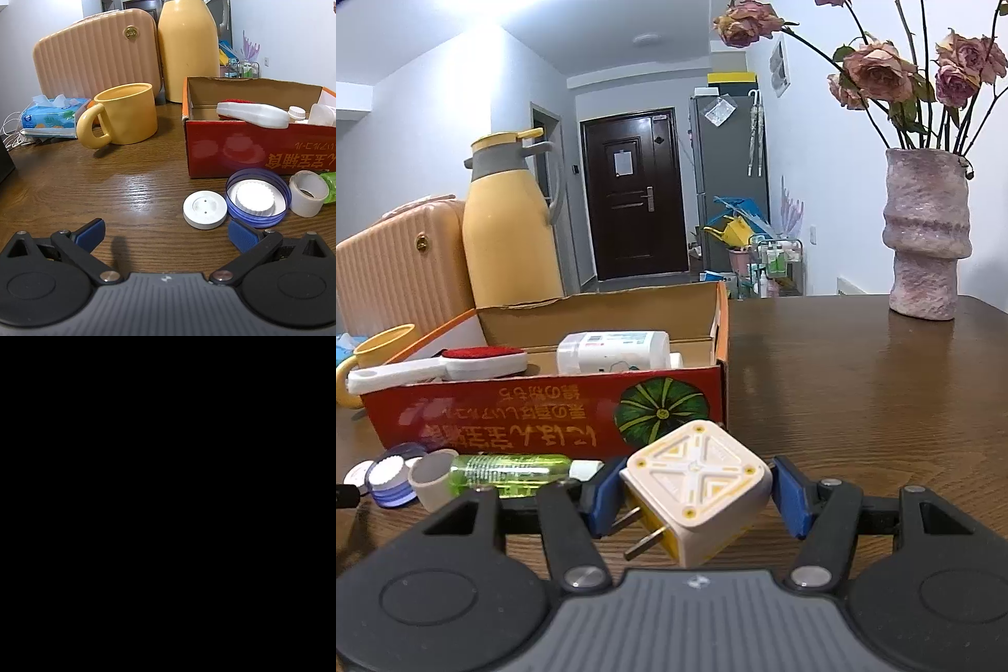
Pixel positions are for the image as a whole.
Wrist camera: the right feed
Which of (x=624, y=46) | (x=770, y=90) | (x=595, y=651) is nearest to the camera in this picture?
(x=595, y=651)

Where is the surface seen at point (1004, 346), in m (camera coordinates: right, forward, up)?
(0.415, 0.350, -0.001)

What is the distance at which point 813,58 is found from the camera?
127.2cm

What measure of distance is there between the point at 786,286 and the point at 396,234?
1.870 meters

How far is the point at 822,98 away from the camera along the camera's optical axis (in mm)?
1285

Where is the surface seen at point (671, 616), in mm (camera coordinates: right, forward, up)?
(-1, 44, -39)

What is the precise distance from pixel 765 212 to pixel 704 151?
0.678 m

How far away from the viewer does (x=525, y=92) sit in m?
2.830

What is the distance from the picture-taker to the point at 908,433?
236mm

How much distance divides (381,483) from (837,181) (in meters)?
1.576

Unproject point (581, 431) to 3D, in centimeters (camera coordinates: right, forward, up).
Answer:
(-5.9, 24.0, -6.0)

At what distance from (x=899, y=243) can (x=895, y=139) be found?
2.081 feet

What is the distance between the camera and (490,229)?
479 mm

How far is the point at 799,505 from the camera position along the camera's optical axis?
91mm

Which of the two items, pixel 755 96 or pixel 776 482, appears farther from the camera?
pixel 755 96

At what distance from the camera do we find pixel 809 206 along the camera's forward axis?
69.38 inches

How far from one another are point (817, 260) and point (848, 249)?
1.343ft

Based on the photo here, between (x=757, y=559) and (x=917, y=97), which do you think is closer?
(x=757, y=559)

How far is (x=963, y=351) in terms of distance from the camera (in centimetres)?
34.9

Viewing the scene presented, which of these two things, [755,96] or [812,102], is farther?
[755,96]

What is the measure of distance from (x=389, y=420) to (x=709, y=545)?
30.7cm

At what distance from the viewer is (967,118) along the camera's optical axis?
0.325 meters

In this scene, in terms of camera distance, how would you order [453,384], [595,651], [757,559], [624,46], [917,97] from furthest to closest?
[624,46] > [917,97] > [453,384] > [757,559] > [595,651]
